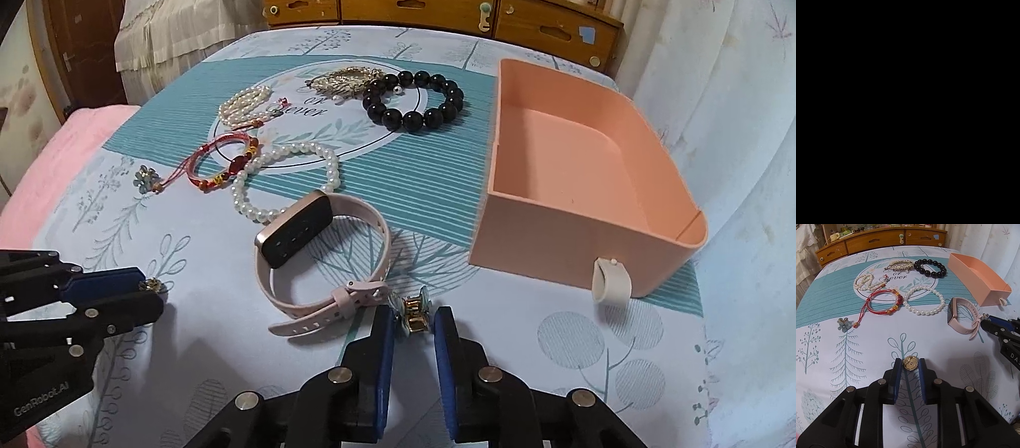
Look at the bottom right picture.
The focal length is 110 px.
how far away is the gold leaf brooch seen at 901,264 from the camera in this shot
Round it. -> 24 centimeters
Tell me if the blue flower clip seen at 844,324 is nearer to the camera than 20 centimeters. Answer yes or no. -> Yes
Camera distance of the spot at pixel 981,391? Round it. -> 11 centimeters
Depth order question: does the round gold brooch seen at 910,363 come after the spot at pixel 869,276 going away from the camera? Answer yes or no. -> No
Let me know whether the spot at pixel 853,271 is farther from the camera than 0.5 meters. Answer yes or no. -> No
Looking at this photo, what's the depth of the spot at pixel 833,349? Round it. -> 14 centimeters
